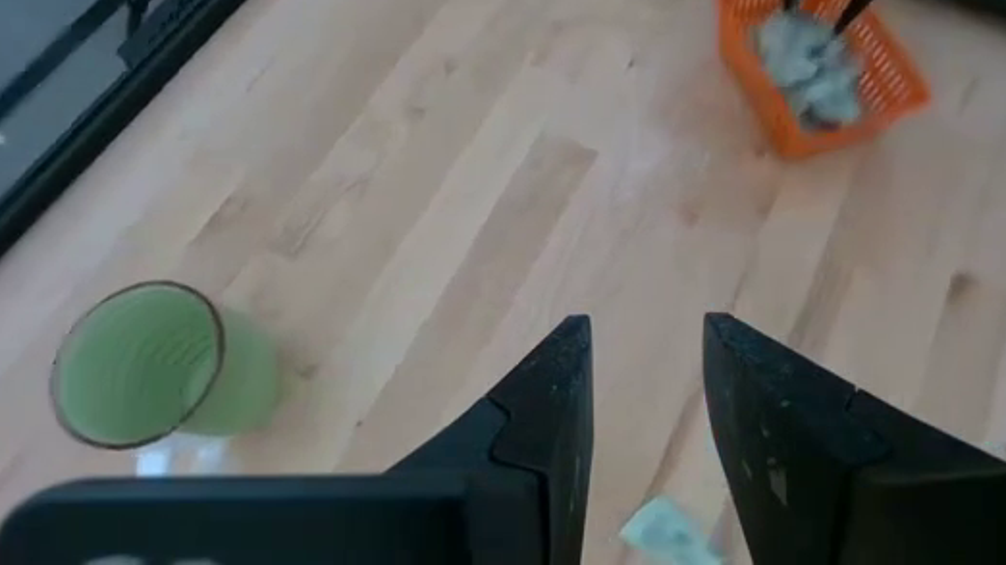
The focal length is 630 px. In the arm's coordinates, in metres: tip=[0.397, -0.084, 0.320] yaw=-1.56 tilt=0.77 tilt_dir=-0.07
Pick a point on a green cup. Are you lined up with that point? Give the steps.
Green cup: at (166, 369)
Going straight down, the gripper lands at: (564, 454)
Offset right in the image ≈ -0.253 m
Offset up in the image ≈ 0.048 m
Image right, in the arm's axes = (cos(yaw), sin(yaw)) = (cos(-1.56), sin(-1.56)) = (0.011, -1.000)
Image up, in the arm's axes = (-sin(yaw), cos(yaw)) = (1.000, 0.011)
Move = offset right × image right + offset up × image up = -0.253 × (0.011, -1.000) + 0.048 × (1.000, 0.011) = (0.045, 0.254) m
Target = tip + move = (0.397, -0.084) + (0.045, 0.254) = (0.442, 0.170) m
Length of the move = √(0.045² + 0.254²) = 0.258 m
Lined up (within 0.02 m)? 0.258 ≥ 0.02, so no
